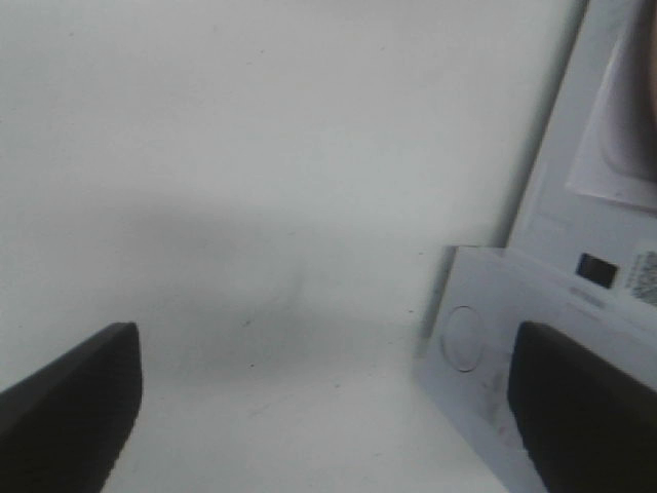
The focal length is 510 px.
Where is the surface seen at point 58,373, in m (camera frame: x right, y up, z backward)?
(-0.047, -0.026, -0.090)

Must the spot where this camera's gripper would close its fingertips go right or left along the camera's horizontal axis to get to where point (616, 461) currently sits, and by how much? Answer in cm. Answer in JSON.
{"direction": "right", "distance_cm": 4.6}

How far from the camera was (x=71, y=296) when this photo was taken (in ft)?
0.848

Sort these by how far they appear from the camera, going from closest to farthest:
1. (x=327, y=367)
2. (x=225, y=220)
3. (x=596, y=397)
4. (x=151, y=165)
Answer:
(x=596, y=397) < (x=151, y=165) < (x=225, y=220) < (x=327, y=367)

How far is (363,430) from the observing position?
1.133ft

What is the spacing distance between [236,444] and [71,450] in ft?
0.804

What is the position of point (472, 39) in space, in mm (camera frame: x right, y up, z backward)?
(81, 105, -290)

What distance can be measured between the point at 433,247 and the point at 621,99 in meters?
0.131

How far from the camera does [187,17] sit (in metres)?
0.240

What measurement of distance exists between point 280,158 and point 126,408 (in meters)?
0.181

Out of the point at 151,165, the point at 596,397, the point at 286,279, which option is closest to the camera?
the point at 596,397

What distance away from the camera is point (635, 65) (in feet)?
0.906

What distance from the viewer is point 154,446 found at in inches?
11.67

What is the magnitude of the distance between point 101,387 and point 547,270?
24.1 centimetres

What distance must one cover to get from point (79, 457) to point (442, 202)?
0.258 meters

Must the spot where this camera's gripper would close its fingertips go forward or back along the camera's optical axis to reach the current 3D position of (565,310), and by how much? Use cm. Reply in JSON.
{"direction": "forward", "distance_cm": 10.8}

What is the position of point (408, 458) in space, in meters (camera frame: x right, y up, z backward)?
(0.056, -0.164, -0.366)

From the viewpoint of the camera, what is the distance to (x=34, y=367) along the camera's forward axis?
0.262m

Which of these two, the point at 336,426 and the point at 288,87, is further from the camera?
the point at 336,426

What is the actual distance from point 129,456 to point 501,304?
0.730ft

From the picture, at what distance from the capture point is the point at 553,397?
103mm

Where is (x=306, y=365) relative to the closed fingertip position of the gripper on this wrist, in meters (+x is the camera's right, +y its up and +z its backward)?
(-0.014, -0.054, -0.196)

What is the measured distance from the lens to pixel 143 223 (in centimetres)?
26.0

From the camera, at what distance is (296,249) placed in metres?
0.292

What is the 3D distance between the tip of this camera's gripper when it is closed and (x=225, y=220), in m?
0.166

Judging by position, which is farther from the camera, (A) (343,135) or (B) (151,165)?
(A) (343,135)
